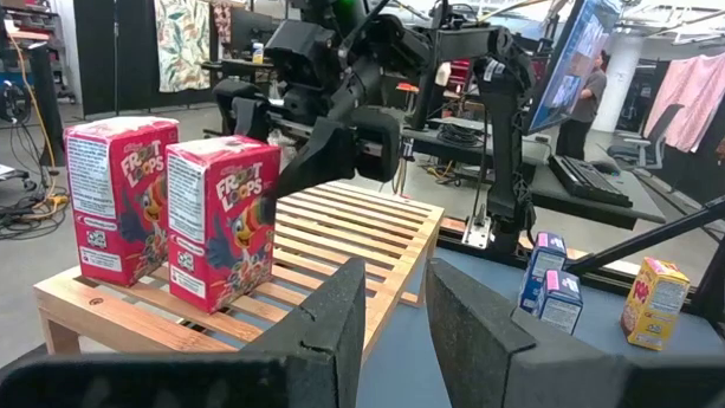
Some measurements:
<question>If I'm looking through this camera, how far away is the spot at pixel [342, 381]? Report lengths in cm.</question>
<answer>Around 6.5 cm</answer>
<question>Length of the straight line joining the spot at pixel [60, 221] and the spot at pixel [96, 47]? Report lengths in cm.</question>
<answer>Around 245.5 cm</answer>
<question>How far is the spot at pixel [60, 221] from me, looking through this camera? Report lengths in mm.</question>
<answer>Around 2419 mm</answer>
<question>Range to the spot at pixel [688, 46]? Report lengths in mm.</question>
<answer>Around 4240 mm</answer>
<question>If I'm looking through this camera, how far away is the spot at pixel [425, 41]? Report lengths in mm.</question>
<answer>Around 416 mm</answer>
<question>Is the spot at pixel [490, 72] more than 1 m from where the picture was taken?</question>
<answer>No</answer>
